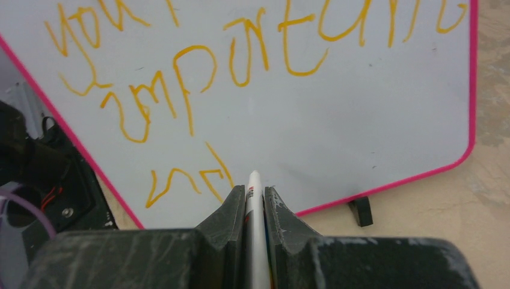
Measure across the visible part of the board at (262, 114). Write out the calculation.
Physical span ≈ 37.5 cm
Edge pixels: (53, 114), (474, 114)
Span in the image = 474 - 53 = 421 px
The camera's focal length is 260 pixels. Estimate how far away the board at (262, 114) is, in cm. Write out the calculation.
Depth = focal length * physical span / span in the image = 260 * 37.5 / 421 = 23.2 cm
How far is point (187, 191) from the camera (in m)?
0.260
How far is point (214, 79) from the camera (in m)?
0.214
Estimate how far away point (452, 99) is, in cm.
23.2
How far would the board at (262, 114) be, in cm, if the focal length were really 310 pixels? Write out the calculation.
Depth = focal length * physical span / span in the image = 310 * 37.5 / 421 = 27.6 cm
